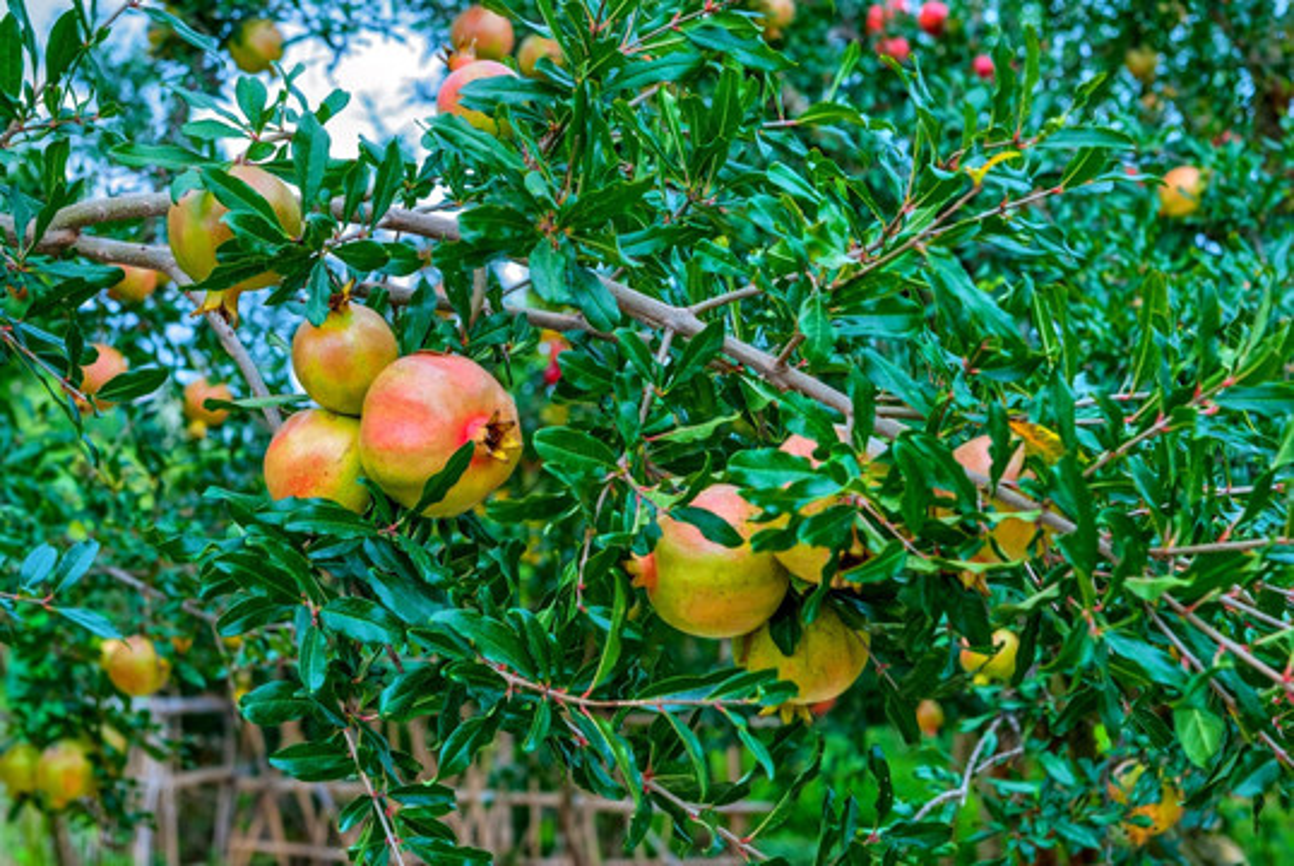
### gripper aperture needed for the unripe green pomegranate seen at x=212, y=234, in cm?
approximately 7.3 centimetres

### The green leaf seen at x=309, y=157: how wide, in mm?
approximately 18 millimetres

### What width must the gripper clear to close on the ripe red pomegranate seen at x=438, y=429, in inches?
approximately 3.4 inches

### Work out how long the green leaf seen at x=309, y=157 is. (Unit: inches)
approximately 1.9 inches

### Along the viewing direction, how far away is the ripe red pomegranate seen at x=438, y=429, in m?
approximately 0.972 metres

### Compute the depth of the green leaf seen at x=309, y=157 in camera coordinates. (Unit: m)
approximately 0.973 metres

